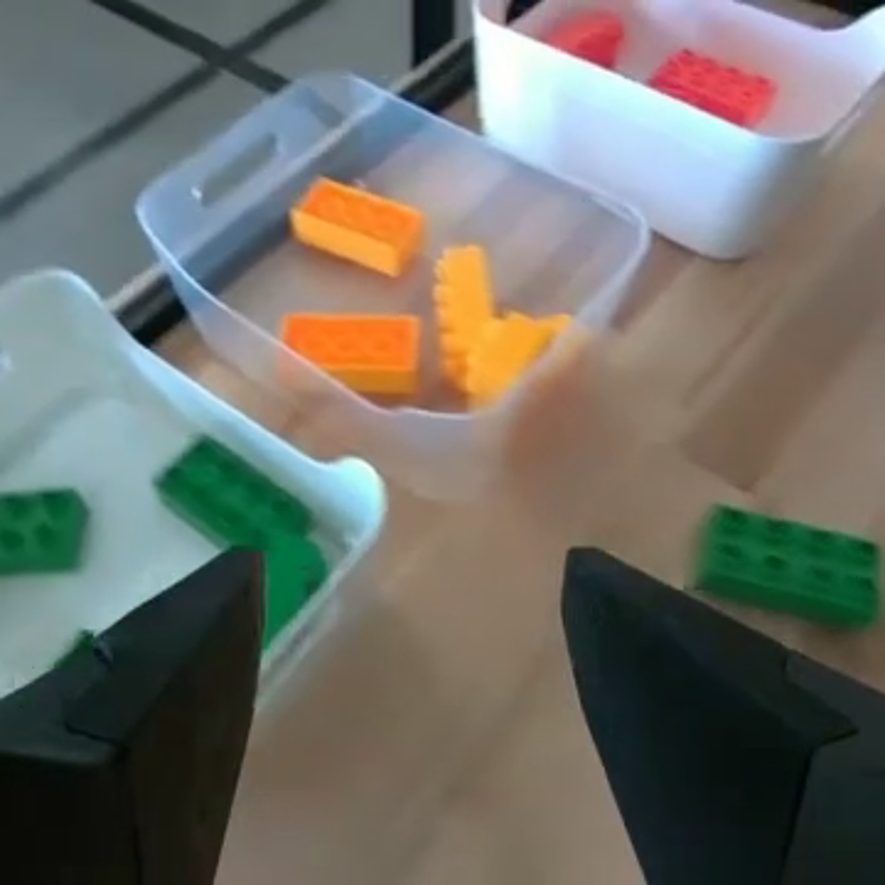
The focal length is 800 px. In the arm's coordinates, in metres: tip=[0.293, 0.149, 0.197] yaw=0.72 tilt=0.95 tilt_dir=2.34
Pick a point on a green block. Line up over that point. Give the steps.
Green block: at (13, 532)
Going straight down, the gripper lands at: (427, 839)
Error right in the picture ≈ -0.174 m
Error up in the picture ≈ 0.119 m
Picture right, in the arm's axes = (cos(yaw), sin(yaw)) = (cos(0.72), sin(0.72)) = (0.752, 0.659)
Picture up, in the arm's axes = (-sin(yaw), cos(yaw)) = (-0.659, 0.752)
Move = error right * picture right + error up * picture up = -0.174 * (0.752, 0.659) + 0.119 * (-0.659, 0.752) = (-0.209, -0.025) m
Goal = tip + move = (0.293, 0.149) + (-0.209, -0.025) = (0.084, 0.124) m
Distance to move = sqrt((-0.209)^2 + (-0.025)^2) = 0.210 m
Lined up before the move (within 0.02 m)? 0.210 >= 0.02, so no
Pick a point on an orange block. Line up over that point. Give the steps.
Orange block: at (362, 345)
Going straight down, the gripper lands at: (427, 839)
Error right in the picture ≈ -0.021 m
Error up in the picture ≈ 0.209 m
Picture right, in the arm's axes = (cos(yaw), sin(yaw)) = (cos(0.72), sin(0.72)) = (0.752, 0.659)
Picture up, in the arm's axes = (-sin(yaw), cos(yaw)) = (-0.659, 0.752)
Move = error right * picture right + error up * picture up = -0.021 * (0.752, 0.659) + 0.209 * (-0.659, 0.752) = (-0.154, 0.143) m
Goal = tip + move = (0.293, 0.149) + (-0.154, 0.143) = (0.139, 0.292) m
Distance to move = sqrt((-0.154)^2 + 0.143^2) = 0.210 m
Lined up before the move (within 0.02 m)? 0.210 >= 0.02, so no
